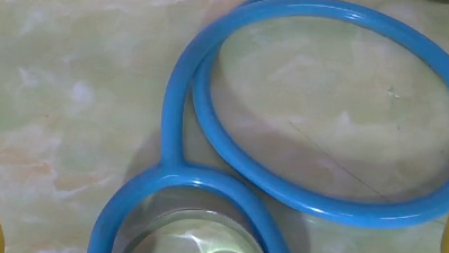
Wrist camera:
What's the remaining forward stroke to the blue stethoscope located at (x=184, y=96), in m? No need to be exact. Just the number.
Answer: 0.09
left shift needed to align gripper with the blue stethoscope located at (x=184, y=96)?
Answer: yes
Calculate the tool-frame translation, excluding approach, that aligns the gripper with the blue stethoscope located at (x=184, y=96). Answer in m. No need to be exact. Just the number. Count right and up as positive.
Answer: (-0.02, -0.03)
